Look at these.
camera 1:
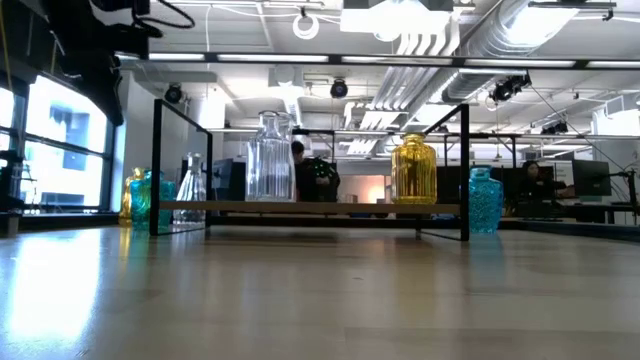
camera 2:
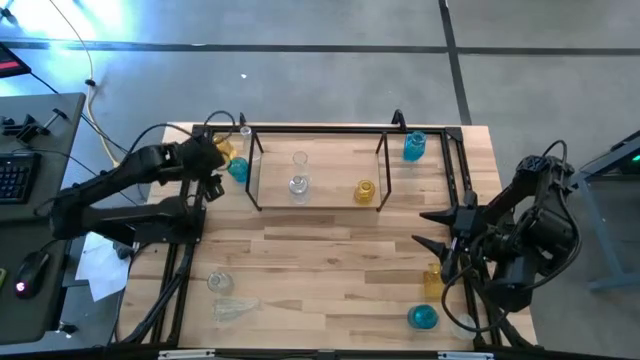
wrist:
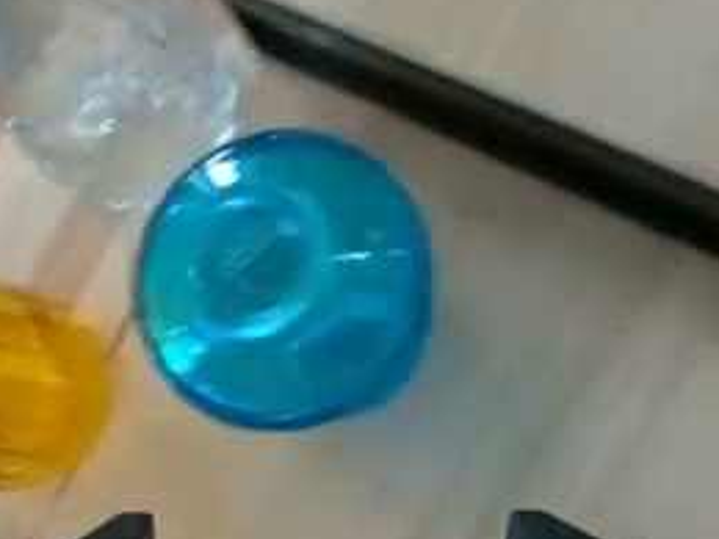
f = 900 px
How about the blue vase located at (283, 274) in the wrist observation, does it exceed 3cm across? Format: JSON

{"estimate": true}

